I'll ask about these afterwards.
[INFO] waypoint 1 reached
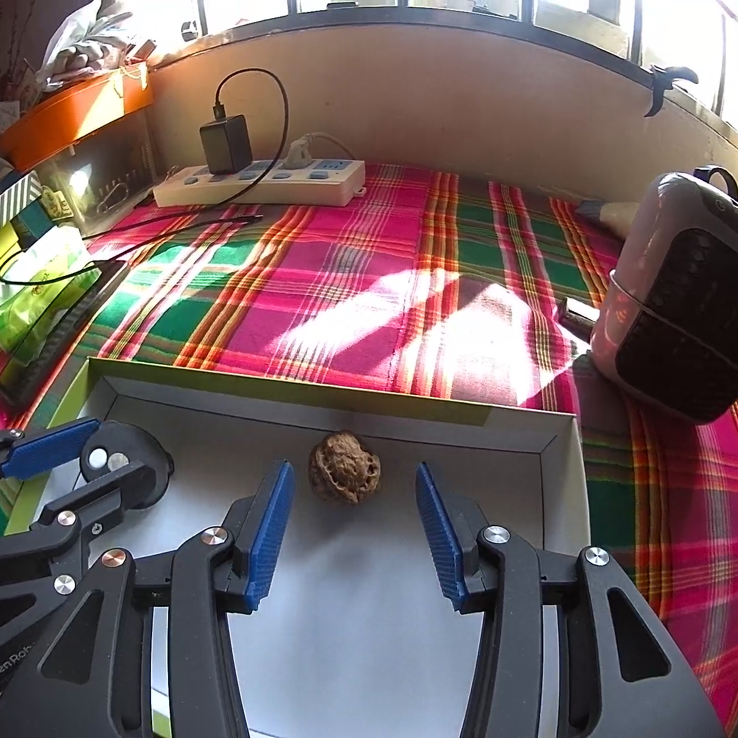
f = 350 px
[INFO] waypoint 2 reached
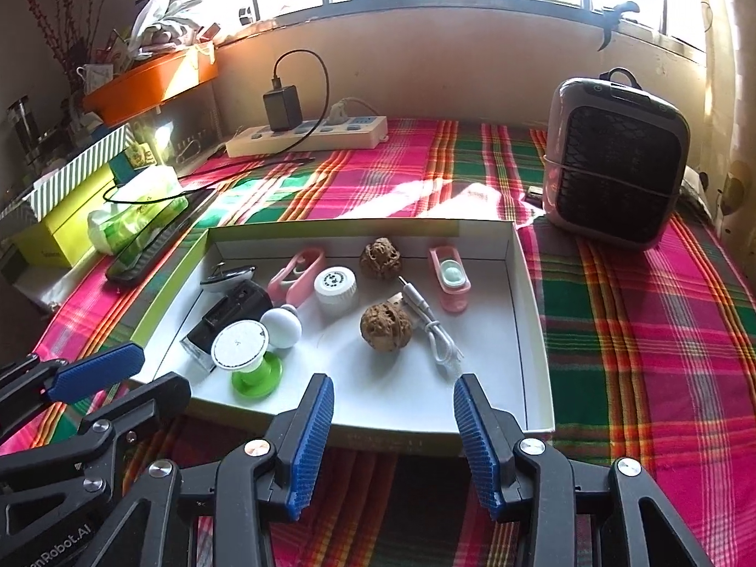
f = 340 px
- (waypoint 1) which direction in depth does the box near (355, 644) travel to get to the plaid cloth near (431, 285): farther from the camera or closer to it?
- farther
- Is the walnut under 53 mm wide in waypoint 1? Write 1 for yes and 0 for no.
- 1
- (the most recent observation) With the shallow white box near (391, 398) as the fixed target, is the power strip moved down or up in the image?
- down
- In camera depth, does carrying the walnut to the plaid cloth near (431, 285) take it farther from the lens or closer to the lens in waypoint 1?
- farther
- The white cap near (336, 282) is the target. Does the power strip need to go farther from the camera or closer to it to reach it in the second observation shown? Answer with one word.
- closer
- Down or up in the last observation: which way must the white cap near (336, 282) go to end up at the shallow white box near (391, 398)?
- down
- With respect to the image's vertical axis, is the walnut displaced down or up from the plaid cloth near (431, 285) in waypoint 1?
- down
